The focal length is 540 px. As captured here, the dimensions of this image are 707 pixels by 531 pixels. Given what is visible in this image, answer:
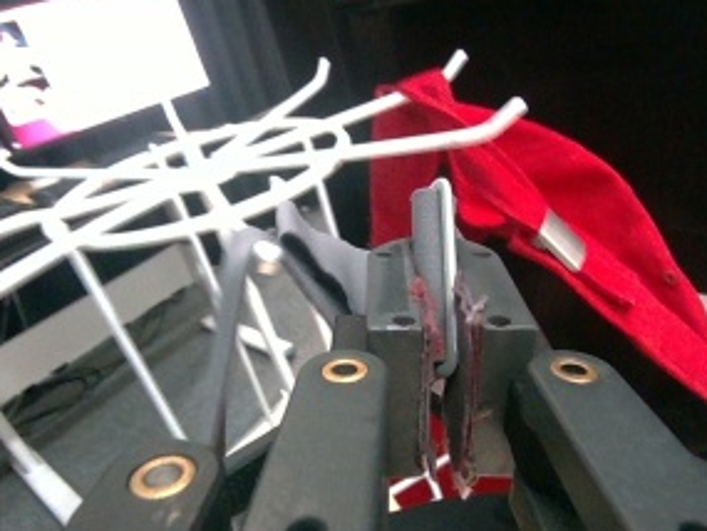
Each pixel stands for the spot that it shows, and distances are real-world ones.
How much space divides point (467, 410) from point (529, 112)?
4.676ft

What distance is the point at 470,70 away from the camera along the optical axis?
4.652 ft

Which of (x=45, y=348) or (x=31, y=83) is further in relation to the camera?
(x=45, y=348)

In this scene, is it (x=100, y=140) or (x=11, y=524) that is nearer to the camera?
(x=11, y=524)

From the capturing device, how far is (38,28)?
4.823 feet

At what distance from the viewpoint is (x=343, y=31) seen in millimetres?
1514

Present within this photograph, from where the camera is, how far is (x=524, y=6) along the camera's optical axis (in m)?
1.248

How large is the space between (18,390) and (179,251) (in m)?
0.633

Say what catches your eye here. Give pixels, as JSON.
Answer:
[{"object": "dark grey cap", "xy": [430, 224]}, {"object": "red cap", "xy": [596, 279]}, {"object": "white wire hat rack", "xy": [162, 167]}]

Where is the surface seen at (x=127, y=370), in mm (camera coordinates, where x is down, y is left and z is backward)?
(388, 825, -2007)

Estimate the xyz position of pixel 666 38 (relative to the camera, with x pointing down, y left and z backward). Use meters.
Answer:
(-0.481, -0.662, -1.107)

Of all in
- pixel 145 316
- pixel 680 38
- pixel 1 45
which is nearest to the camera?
pixel 680 38

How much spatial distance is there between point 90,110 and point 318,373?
1.743 meters

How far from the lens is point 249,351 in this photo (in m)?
1.913

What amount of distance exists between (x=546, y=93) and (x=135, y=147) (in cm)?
121.9

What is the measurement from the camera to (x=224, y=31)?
2.393 meters

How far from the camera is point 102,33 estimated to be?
1569 millimetres

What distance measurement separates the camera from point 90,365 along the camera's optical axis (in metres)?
2.087
